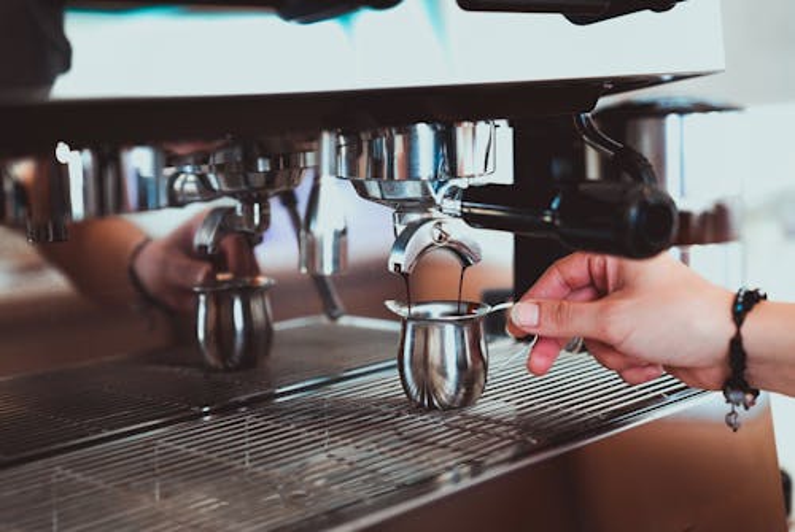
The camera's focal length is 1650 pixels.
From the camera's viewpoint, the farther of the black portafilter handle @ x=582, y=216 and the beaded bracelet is the beaded bracelet.
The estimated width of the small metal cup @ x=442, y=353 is 2.0 inches.
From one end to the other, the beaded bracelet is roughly 3.3 inches.
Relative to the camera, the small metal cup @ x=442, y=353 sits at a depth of 37.4 inches.
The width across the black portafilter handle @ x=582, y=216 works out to 1.3 inches.
